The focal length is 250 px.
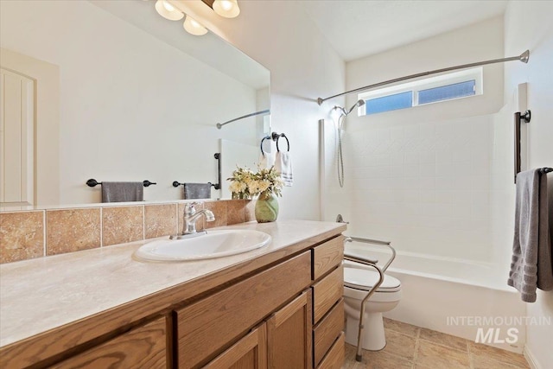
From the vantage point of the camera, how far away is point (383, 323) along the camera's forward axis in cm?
195

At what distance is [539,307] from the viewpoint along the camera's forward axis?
56.6 inches

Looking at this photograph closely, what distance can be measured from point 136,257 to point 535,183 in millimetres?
1821

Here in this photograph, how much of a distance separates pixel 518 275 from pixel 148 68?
7.11 feet

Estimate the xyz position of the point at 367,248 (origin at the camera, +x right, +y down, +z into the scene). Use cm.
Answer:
(102, 71, 277)

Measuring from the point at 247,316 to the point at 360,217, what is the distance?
7.93ft

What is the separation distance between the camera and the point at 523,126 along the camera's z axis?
1.64 m

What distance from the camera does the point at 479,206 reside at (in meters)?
2.31

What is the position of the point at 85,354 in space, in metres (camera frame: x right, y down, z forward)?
(-0.31, 0.28, 0.41)

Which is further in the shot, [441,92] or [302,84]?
[441,92]

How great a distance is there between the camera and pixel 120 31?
0.98m

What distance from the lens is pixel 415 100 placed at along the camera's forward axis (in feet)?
9.05

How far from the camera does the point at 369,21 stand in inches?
91.0

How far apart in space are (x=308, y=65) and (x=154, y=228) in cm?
188

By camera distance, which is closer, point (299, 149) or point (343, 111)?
point (299, 149)

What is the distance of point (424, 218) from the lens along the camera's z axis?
101 inches

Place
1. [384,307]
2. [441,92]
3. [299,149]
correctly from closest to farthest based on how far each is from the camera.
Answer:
1. [384,307]
2. [299,149]
3. [441,92]

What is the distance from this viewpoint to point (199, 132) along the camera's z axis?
1.33 metres

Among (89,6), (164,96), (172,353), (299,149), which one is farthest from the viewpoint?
(299,149)

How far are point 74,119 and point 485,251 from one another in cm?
308

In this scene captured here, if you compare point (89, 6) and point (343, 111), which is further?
point (343, 111)

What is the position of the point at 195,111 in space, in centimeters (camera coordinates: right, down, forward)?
(-43, -39, 131)

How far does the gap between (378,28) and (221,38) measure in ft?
5.91
